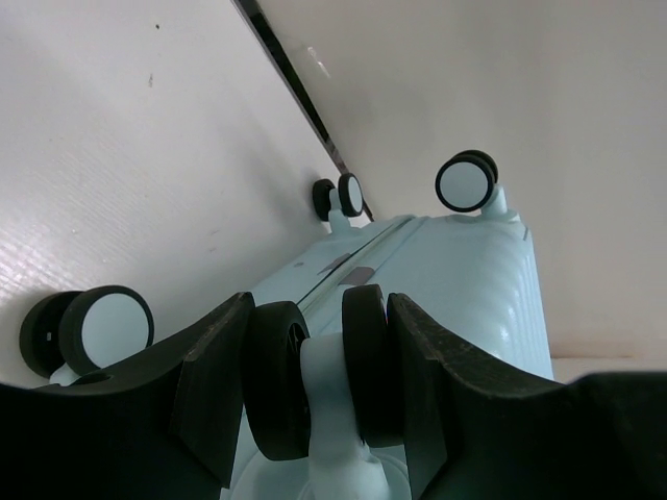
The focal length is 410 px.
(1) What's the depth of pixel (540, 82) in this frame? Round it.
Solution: 0.45 m.
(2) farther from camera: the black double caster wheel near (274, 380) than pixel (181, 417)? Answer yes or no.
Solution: Yes.
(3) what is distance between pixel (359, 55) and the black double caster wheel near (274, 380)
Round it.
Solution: 0.44 m.
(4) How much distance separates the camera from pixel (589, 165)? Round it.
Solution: 0.52 m.
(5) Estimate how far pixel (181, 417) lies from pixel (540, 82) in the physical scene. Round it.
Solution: 0.50 m.
